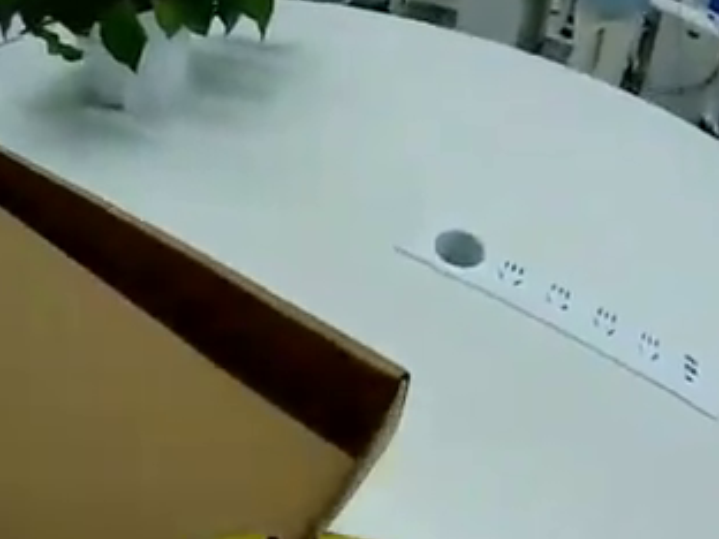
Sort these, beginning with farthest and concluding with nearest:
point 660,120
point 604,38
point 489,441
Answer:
point 604,38
point 660,120
point 489,441

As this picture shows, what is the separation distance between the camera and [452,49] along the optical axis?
73.4 cm

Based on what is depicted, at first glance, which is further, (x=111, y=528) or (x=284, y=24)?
(x=284, y=24)

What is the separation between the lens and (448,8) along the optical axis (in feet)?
11.863

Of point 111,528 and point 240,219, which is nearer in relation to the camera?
point 111,528

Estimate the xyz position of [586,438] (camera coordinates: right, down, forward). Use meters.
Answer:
(0.146, 0.101, 0.269)

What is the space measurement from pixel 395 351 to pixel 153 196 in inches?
10.33

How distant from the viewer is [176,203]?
0.403 meters

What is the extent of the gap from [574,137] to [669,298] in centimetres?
26.0

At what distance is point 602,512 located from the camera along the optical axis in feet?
0.770

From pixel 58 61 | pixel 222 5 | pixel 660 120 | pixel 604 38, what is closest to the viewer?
pixel 222 5

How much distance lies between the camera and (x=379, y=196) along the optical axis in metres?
0.421

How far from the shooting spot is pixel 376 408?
0.482 ft

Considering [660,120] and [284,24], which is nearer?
[660,120]

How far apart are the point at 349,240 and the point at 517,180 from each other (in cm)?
19.6

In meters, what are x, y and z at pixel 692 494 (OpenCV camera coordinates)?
(0.228, 0.137, 0.241)

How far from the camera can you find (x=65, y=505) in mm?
129

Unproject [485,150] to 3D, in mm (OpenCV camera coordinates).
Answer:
(135, -127, 496)

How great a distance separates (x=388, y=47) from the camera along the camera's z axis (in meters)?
0.712

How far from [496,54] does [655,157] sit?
0.324 meters

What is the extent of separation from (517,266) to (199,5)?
0.418 m

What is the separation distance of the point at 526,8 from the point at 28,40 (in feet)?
8.713

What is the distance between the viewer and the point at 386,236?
0.385 m
